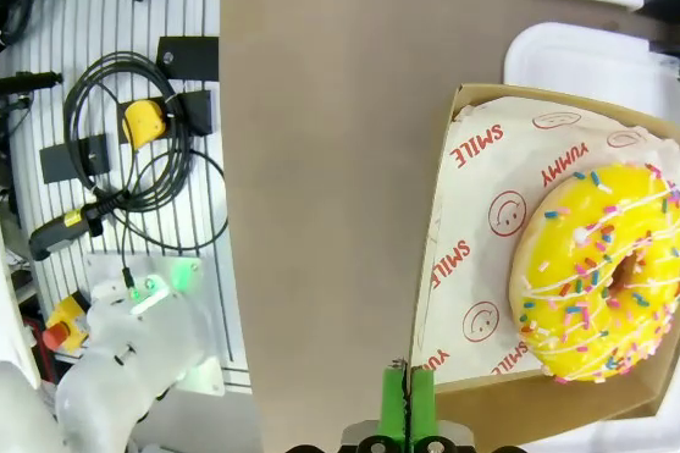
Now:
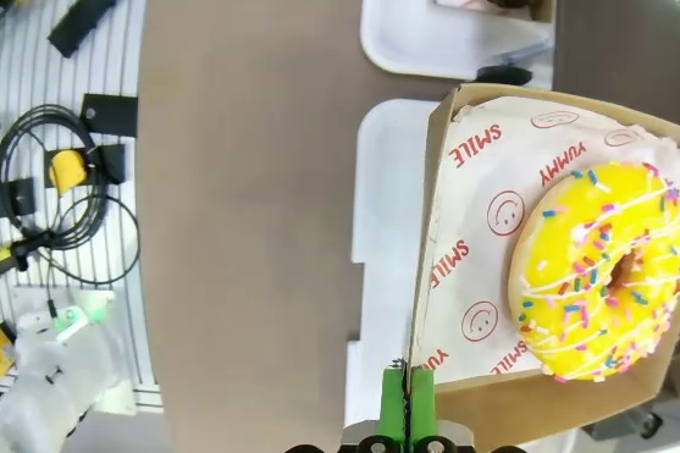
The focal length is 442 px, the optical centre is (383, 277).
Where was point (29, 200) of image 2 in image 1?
[103, 159]
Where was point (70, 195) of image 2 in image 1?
[147, 151]
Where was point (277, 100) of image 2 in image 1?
[397, 21]
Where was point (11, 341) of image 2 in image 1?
[84, 311]
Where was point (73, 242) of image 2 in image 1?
[153, 203]
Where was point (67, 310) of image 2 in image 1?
[147, 279]
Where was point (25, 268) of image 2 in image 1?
[99, 232]
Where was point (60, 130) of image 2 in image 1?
[135, 79]
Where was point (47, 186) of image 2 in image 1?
[121, 141]
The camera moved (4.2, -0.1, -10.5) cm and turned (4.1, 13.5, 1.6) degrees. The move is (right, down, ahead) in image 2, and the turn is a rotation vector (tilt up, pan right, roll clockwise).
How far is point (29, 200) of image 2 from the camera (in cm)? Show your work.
In image 1: (103, 159)
Lens distortion: too large to triangulate
Depth by eye ~ 54.6 cm
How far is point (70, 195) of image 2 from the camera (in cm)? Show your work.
In image 1: (147, 151)
Lens distortion: too large to triangulate
Depth by eye ~ 55.9 cm
